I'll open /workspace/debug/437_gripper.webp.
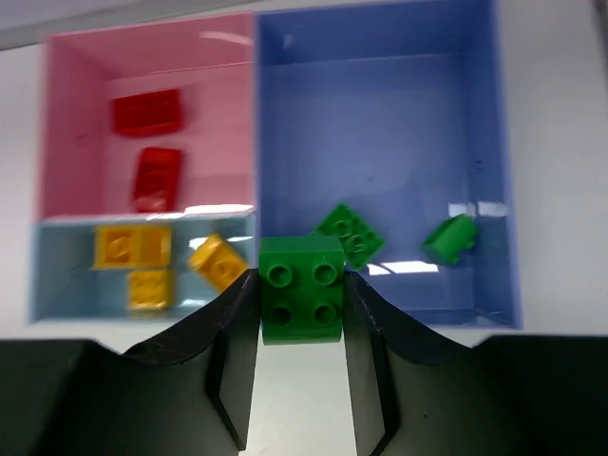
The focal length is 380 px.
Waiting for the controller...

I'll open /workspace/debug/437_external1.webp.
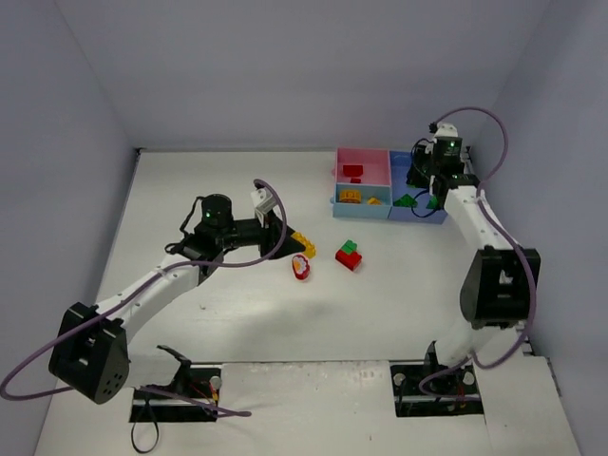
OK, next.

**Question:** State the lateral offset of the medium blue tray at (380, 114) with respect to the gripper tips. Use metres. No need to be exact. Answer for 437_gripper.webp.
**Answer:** right by 0.07 meters

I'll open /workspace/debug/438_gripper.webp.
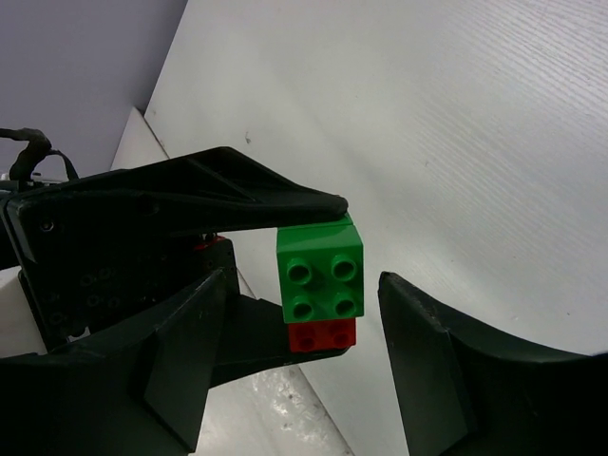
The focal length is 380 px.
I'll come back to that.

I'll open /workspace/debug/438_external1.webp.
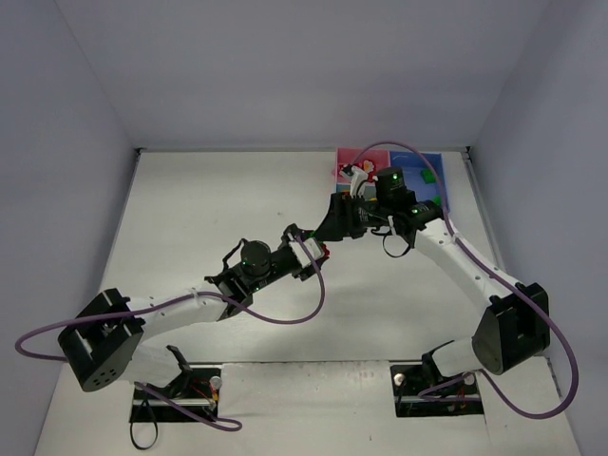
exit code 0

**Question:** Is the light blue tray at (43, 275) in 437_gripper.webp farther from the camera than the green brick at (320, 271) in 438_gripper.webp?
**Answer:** yes

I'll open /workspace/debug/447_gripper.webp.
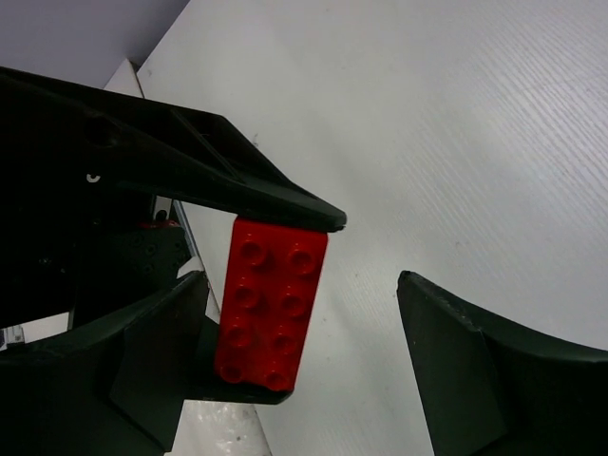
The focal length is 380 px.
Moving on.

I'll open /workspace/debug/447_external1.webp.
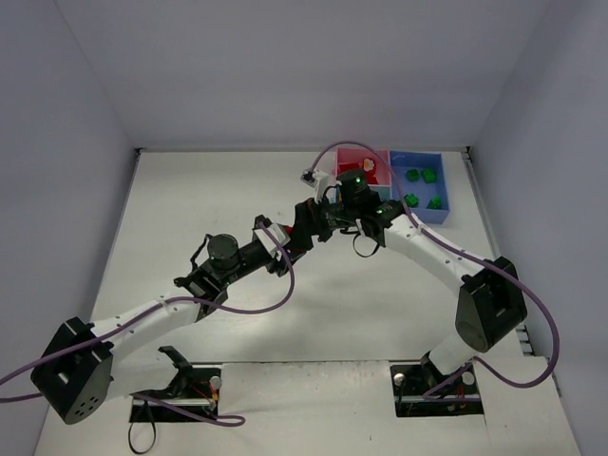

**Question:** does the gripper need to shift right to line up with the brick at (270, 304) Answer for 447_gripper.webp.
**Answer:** no

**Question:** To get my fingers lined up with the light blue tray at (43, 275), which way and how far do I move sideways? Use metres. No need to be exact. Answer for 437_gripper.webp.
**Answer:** left by 0.19 meters

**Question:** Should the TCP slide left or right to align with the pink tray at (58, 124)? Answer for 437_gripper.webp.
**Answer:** left

